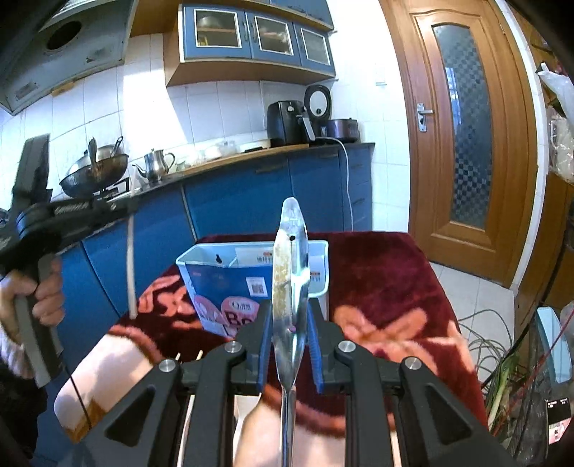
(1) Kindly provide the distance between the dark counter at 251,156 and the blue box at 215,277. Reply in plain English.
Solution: Measured point to point, the dark counter at 251,156 and the blue box at 215,277 are 64.3 centimeters apart.
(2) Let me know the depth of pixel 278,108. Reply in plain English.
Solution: Along the camera's viewing axis, pixel 278,108 is 103.8 centimeters out.
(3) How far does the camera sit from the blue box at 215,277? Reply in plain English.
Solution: From the lens, the blue box at 215,277 is about 23.7 centimeters away.
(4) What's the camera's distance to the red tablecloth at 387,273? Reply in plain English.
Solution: From where the picture was taken, the red tablecloth at 387,273 is about 35.6 centimeters away.
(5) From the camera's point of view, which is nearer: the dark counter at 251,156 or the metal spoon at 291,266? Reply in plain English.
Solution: When the dark counter at 251,156 and the metal spoon at 291,266 are compared by distance to the camera, the closer is the metal spoon.
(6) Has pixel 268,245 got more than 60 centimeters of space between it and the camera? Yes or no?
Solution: No.
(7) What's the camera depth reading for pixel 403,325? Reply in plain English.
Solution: The camera is separated from pixel 403,325 by 26.5 centimeters.
